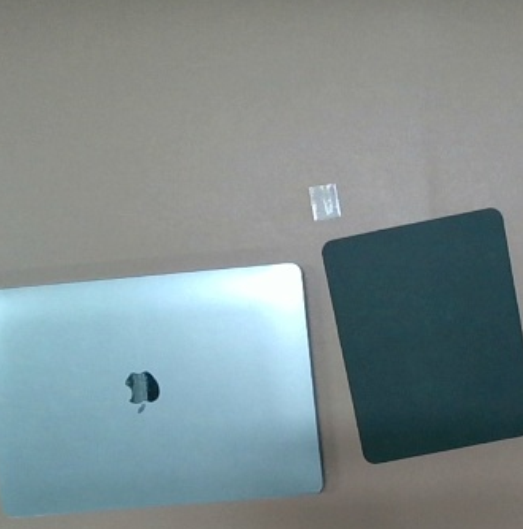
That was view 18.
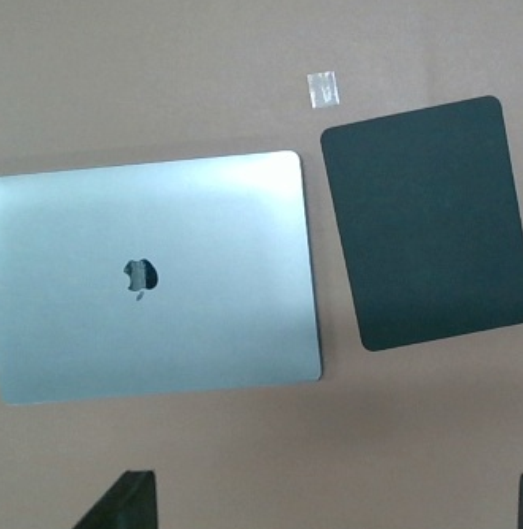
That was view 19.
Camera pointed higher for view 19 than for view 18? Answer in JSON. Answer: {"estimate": "no"}
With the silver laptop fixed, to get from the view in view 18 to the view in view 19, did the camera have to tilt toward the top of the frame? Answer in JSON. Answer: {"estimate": "no"}
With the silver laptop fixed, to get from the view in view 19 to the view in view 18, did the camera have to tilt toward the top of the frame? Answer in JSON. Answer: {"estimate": "yes"}
